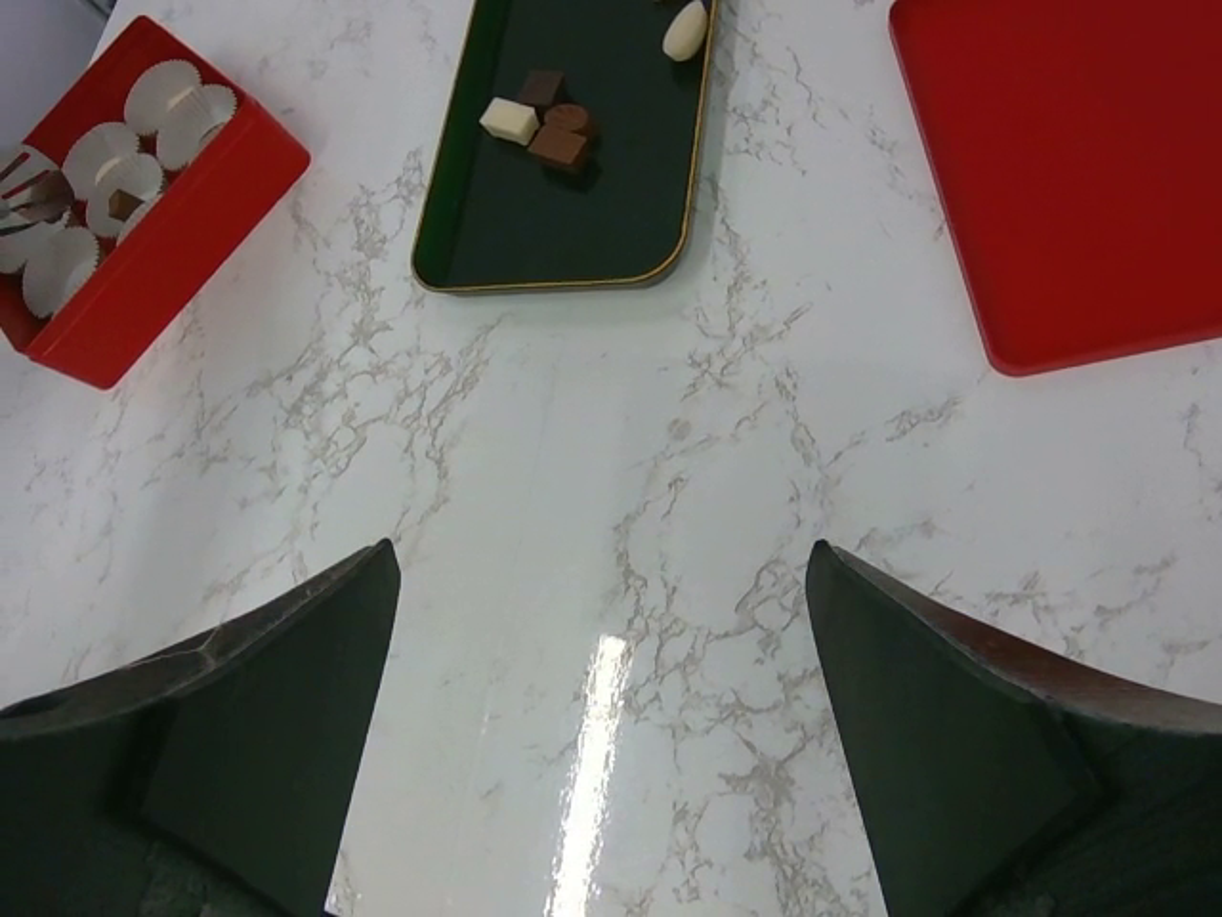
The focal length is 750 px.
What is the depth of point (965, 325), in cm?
37.3
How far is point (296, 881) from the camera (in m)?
0.103
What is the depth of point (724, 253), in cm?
43.1
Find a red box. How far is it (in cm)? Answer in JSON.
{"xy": [218, 199], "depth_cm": 54.1}
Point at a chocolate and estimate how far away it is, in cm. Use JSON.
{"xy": [558, 148], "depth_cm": 47.0}
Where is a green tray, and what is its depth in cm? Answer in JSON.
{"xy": [506, 224], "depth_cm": 48.7}
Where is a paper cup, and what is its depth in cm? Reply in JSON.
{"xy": [210, 106], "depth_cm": 59.8}
